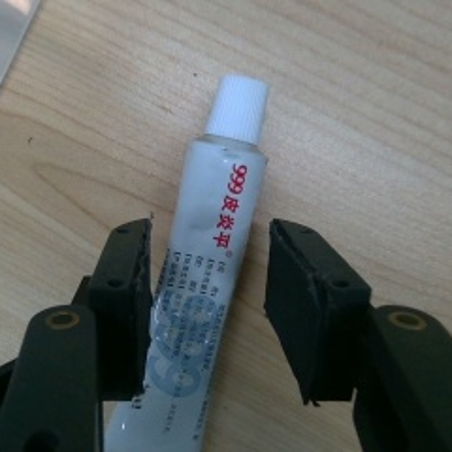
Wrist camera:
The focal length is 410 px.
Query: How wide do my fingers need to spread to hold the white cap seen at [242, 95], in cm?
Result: 1.3 centimeters
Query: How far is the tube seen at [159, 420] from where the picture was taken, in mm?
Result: 112 millimeters
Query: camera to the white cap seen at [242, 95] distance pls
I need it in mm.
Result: 110 millimeters
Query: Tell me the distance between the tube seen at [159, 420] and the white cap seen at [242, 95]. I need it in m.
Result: 0.091 meters
